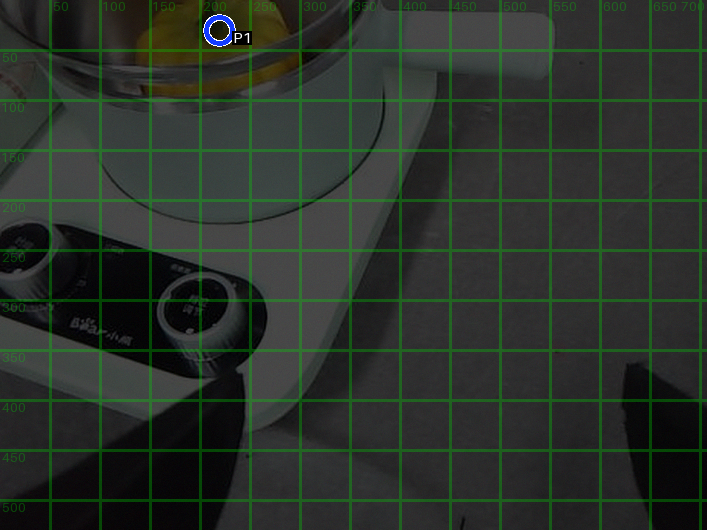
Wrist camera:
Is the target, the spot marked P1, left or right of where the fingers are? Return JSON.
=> {"result": "left"}
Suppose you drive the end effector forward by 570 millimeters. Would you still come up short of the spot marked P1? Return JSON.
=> {"result": false}
